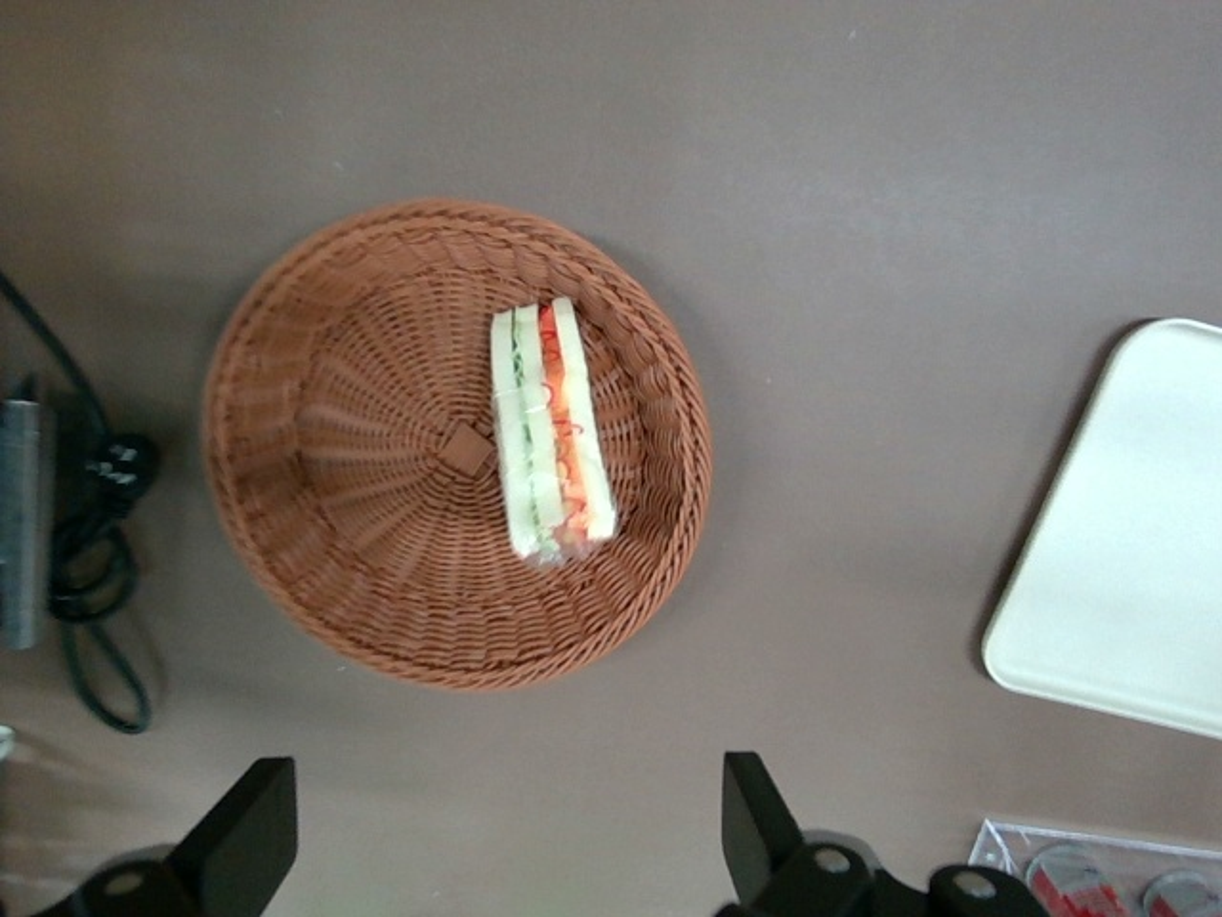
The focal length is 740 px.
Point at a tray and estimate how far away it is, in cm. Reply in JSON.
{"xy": [1146, 554], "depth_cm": 48.9}
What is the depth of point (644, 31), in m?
0.407
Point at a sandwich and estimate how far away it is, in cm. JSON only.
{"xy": [550, 430], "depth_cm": 37.9}
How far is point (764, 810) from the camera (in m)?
0.120
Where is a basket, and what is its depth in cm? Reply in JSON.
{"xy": [344, 480], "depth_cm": 46.7}
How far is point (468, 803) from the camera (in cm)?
55.4
